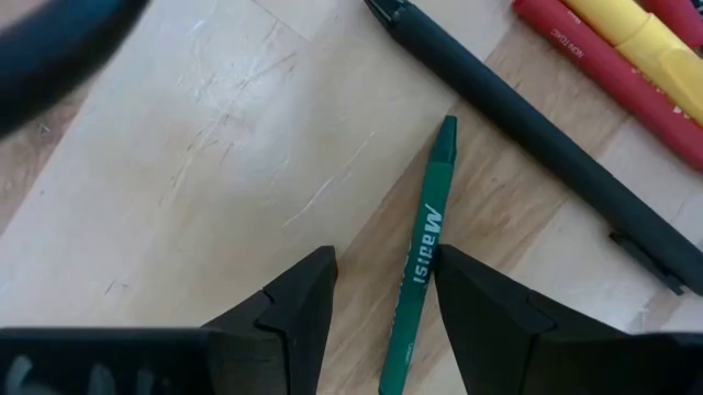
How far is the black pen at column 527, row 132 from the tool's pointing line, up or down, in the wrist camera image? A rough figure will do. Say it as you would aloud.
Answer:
Up by four centimetres
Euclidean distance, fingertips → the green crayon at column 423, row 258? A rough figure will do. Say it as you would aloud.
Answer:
Two centimetres
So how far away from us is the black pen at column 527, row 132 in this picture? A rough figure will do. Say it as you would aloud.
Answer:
Nine centimetres
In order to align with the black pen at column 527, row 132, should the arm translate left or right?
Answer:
Right
